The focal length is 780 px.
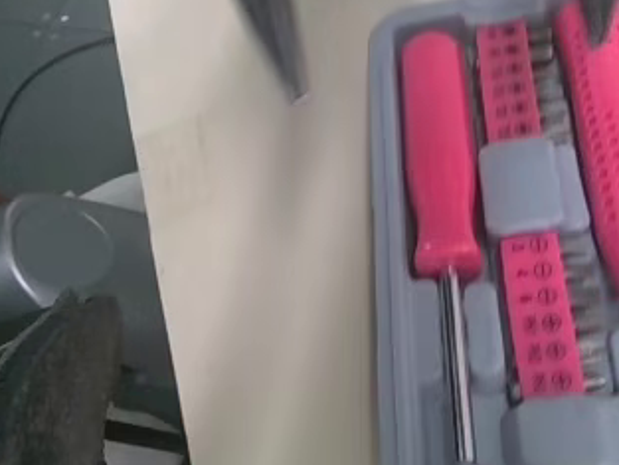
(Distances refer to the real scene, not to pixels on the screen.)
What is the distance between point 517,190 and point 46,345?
0.164 m

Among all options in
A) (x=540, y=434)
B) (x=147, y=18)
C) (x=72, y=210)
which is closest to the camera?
(x=540, y=434)

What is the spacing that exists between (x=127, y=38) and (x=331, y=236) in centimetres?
14.0

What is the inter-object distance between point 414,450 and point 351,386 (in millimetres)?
41

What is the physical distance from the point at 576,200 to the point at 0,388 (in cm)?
18.3

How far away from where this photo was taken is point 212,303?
0.859 ft

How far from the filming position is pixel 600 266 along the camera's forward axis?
0.701ft

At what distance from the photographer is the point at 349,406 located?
232 millimetres

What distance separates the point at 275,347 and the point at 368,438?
1.68 inches

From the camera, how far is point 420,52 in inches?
9.61

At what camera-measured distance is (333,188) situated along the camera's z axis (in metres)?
0.269

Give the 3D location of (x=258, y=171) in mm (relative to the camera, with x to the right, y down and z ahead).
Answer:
(-19, -22, 281)

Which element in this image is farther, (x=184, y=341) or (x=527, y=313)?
(x=184, y=341)

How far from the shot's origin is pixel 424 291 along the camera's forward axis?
0.217m

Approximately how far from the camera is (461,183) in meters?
0.221

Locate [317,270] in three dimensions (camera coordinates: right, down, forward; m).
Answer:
(0.002, 0.013, 0.256)

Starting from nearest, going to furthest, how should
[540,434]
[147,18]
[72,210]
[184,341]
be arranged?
[540,434]
[184,341]
[147,18]
[72,210]

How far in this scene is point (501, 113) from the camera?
23.5 centimetres

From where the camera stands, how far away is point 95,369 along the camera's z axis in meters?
0.093

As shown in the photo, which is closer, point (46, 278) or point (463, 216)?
point (463, 216)

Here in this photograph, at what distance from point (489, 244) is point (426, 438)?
0.057 meters

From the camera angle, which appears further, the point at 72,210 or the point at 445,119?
the point at 72,210

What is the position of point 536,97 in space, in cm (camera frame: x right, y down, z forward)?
(7.0, -4.1, 23.4)
